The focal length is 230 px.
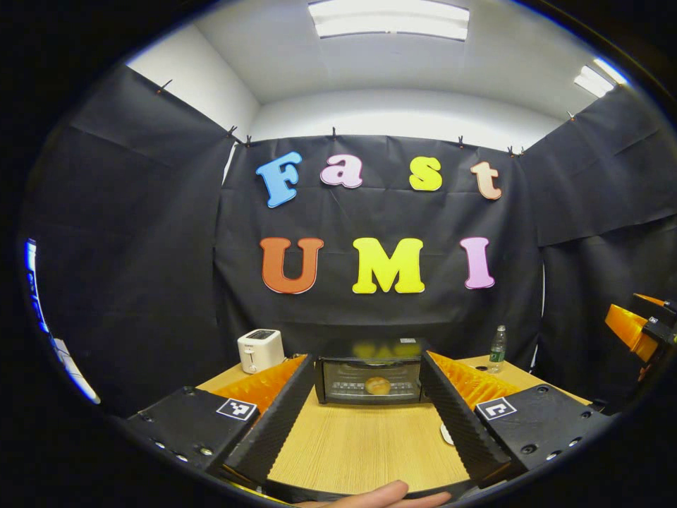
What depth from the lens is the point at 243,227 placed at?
3.494ft

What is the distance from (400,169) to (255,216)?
31.36 inches

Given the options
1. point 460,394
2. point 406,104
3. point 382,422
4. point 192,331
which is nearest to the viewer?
point 460,394

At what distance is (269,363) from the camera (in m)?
0.658

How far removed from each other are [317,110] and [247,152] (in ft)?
2.486

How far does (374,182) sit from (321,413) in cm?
111.3

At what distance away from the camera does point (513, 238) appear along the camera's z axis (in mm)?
899

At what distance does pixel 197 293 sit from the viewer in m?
0.875

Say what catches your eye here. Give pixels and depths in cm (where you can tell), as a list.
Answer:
- water bottle (498,348)
- white toaster (259,349): 64.5 cm
- black electric oven (371,382): 48.0 cm
- wooden table (360,451)

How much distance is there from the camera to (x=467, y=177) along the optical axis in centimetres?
100.7

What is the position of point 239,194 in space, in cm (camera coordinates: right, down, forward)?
(-54.1, -35.9, 109.2)

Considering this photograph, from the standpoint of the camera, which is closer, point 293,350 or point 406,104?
point 293,350

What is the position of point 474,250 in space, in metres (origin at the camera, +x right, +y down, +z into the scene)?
(0.645, -0.021, 0.937)

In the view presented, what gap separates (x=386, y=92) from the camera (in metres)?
1.416

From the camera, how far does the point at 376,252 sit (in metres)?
1.018

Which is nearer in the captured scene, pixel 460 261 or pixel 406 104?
pixel 460 261

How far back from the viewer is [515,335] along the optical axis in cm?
78.4

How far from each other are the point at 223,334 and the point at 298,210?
0.797 meters
